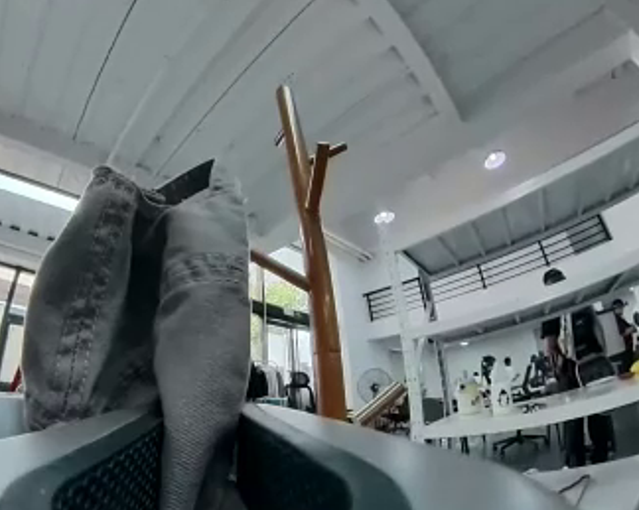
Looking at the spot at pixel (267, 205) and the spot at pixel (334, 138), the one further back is the spot at pixel (267, 205).
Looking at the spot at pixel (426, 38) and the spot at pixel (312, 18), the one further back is the spot at pixel (426, 38).
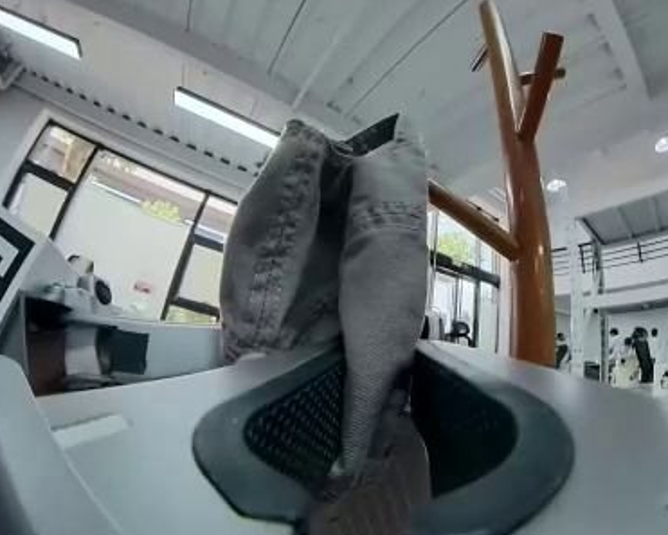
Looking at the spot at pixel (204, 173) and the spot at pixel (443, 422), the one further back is the spot at pixel (204, 173).
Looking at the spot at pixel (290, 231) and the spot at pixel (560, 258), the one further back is the spot at pixel (560, 258).
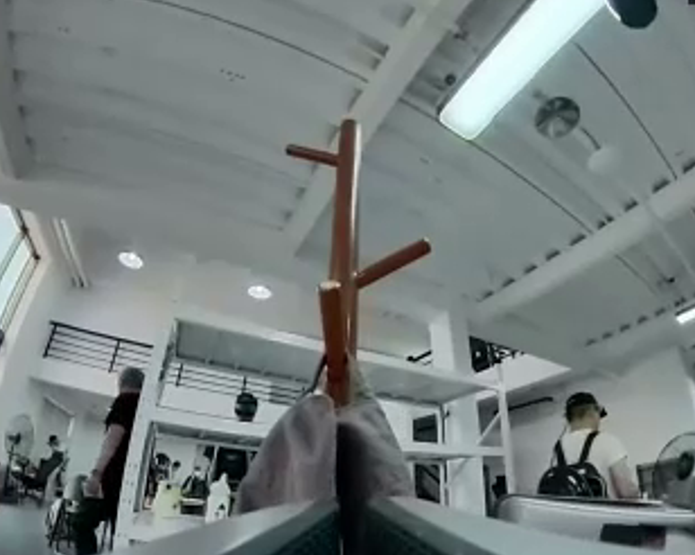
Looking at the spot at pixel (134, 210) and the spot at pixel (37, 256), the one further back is the spot at pixel (37, 256).
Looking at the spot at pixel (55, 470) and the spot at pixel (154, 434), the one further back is the spot at pixel (55, 470).
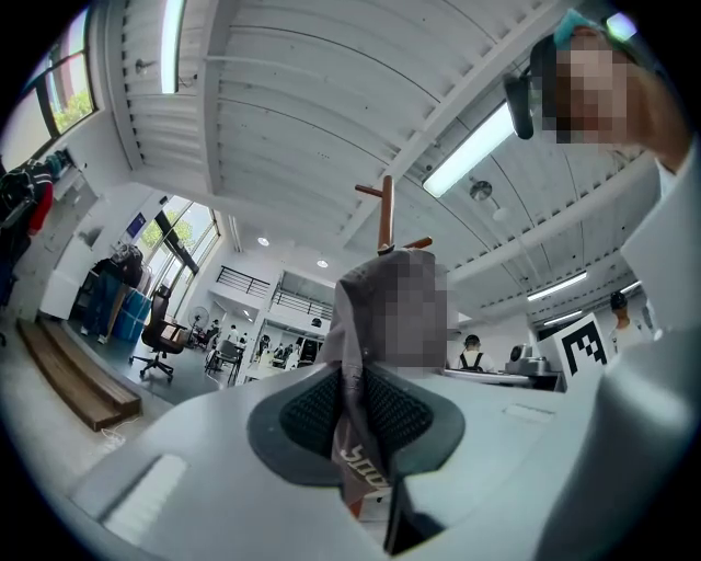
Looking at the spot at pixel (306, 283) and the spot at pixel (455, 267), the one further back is the spot at pixel (455, 267).
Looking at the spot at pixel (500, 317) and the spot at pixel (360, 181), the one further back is the spot at pixel (500, 317).
